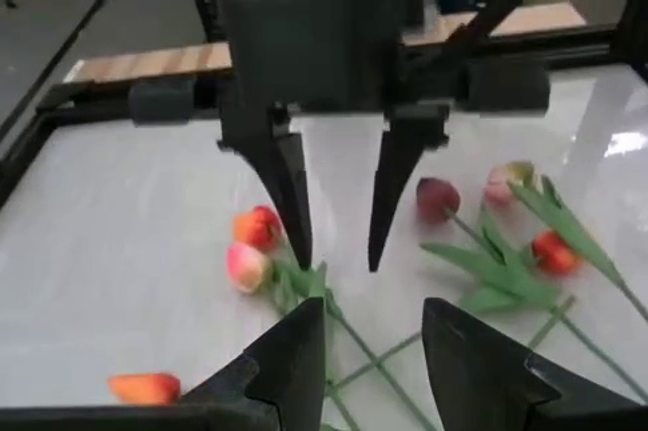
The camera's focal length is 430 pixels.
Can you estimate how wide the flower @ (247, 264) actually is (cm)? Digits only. 4
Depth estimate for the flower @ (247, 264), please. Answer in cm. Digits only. 34
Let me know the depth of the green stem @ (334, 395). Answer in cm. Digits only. 29
